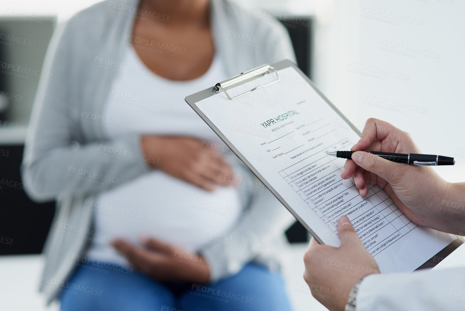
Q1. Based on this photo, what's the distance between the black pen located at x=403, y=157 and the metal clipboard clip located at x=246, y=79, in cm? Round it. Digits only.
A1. 18

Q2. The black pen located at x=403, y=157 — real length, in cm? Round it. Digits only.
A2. 13

